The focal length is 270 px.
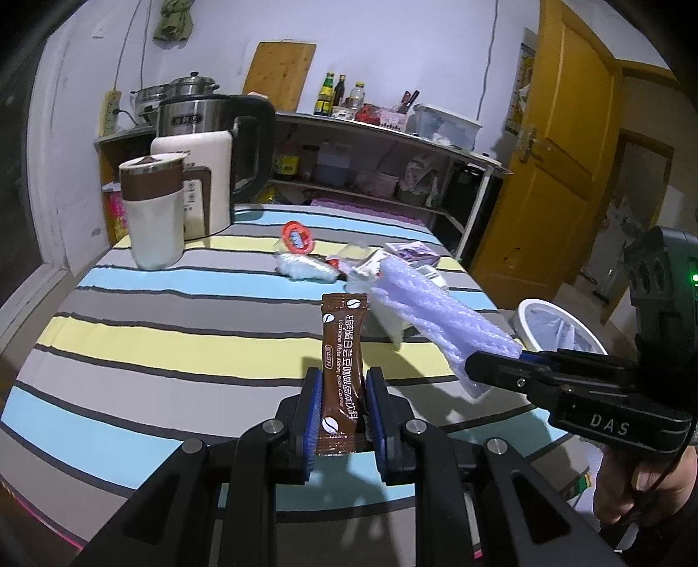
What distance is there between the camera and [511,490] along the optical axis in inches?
1.78

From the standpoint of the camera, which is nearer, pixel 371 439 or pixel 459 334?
pixel 371 439

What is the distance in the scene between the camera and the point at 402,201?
122.4 cm

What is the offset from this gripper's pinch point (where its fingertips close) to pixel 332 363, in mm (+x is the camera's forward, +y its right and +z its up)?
(-7, -6, 7)

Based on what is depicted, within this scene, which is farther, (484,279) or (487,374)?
(484,279)

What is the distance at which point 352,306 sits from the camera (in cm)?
15.0

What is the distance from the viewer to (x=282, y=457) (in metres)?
0.069

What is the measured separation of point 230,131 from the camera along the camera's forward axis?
30.8 cm

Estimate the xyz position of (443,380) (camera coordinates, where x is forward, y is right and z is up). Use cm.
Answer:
(23.0, 8.9, -7.0)

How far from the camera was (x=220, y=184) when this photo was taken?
0.334m

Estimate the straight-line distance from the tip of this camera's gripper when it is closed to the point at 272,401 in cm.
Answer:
8.2

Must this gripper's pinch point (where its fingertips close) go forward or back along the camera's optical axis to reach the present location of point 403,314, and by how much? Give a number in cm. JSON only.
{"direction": "forward", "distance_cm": 4.6}

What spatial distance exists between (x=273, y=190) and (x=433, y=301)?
4.217 feet

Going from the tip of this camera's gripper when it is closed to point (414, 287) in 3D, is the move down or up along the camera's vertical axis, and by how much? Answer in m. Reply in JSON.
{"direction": "up", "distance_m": 0.046}

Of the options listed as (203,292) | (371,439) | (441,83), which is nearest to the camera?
(371,439)

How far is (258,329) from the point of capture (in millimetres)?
236

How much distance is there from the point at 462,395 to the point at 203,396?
215mm

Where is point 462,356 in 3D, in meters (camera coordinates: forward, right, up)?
(0.156, 0.073, -0.032)

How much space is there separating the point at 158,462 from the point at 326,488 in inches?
4.36

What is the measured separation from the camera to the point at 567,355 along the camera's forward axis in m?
0.138

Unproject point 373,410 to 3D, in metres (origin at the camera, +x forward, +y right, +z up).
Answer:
(0.092, 0.010, -0.039)

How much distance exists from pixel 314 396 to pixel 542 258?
1588 mm

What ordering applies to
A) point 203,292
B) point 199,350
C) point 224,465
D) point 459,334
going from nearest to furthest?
point 224,465, point 459,334, point 199,350, point 203,292

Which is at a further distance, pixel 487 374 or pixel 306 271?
pixel 306 271

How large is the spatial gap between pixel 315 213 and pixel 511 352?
0.428m

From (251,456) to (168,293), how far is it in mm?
252

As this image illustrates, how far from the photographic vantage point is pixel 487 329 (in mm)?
151
